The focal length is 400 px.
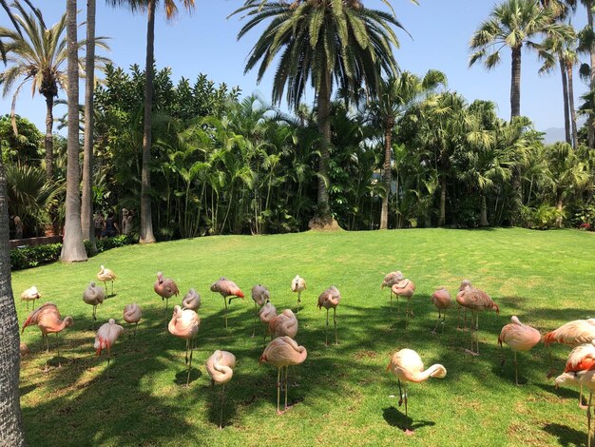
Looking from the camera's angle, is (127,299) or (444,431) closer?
(444,431)

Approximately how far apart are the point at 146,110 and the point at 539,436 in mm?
18397

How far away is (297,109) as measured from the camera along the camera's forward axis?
23578mm

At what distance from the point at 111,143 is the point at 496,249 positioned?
57.5 feet

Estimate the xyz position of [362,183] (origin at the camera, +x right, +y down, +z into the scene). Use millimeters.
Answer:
(3428, -2127, 21109)

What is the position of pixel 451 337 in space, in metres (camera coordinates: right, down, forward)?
(2.24, 1.65, 5.84)

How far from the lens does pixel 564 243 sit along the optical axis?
1591 cm

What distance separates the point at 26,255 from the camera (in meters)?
13.2

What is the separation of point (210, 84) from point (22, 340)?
64.8 ft

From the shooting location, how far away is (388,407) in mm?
3984

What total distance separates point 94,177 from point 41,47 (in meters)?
6.37

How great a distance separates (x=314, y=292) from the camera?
29.6ft

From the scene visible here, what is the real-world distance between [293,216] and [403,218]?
607 cm

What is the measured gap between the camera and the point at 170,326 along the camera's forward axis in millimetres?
4586

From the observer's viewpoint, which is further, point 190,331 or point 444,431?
point 190,331

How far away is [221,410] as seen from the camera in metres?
3.70

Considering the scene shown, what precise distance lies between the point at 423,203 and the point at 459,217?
2270 millimetres

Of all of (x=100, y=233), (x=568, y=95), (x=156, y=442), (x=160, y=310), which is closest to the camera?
(x=156, y=442)

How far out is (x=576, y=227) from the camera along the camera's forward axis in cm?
2375

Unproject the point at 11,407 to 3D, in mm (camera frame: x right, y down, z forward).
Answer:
(-1823, 1174, 2559)

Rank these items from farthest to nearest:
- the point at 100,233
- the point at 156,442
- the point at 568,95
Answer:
1. the point at 568,95
2. the point at 100,233
3. the point at 156,442

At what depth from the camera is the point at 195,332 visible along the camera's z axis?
15.1ft

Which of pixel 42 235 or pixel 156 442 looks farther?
pixel 42 235
